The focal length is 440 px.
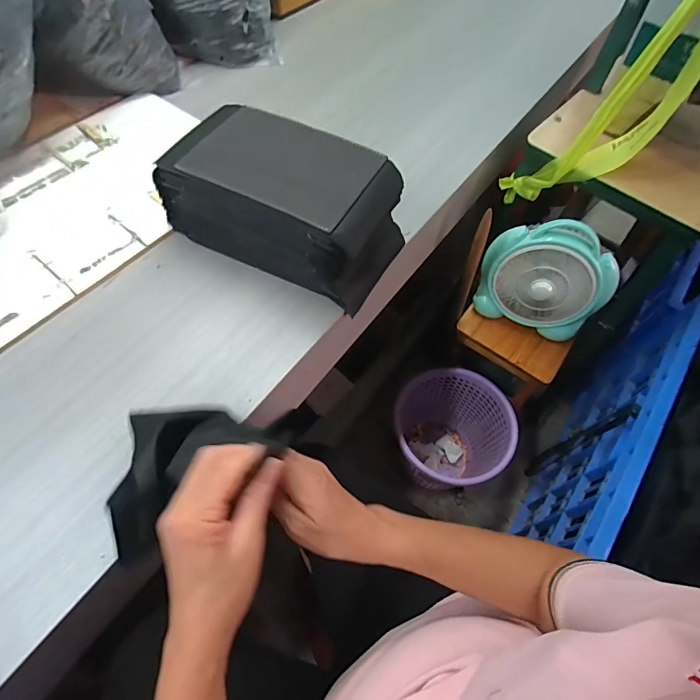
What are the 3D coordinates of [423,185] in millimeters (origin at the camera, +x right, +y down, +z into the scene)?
(115, -255, 684)

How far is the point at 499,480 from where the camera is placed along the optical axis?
1144mm

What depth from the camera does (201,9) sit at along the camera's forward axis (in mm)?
784

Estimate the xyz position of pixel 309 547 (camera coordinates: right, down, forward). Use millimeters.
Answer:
(-33, 163, 363)

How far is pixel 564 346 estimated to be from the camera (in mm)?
921

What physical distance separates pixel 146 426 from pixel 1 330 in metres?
0.277

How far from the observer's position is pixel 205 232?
608 mm

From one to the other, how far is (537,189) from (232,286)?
1.885 feet

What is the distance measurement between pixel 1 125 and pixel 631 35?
963mm

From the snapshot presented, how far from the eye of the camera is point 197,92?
0.830 meters

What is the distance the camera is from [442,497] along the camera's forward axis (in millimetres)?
1167

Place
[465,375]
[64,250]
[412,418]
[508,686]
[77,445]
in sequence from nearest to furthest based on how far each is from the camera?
[508,686] < [77,445] < [64,250] < [465,375] < [412,418]

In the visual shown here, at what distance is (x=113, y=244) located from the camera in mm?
621

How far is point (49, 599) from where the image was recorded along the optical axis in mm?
415

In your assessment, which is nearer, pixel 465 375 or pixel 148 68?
pixel 148 68

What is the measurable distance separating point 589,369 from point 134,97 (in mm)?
1234

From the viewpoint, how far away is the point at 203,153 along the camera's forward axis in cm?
51.7

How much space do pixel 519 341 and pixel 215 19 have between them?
84.8cm

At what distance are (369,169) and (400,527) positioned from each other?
1.333ft

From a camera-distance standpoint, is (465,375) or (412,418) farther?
(412,418)

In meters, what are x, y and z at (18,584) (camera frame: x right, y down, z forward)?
(-0.313, 0.222, 0.416)

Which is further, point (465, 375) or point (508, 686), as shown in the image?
point (465, 375)

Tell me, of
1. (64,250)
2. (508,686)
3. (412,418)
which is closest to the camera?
(508,686)
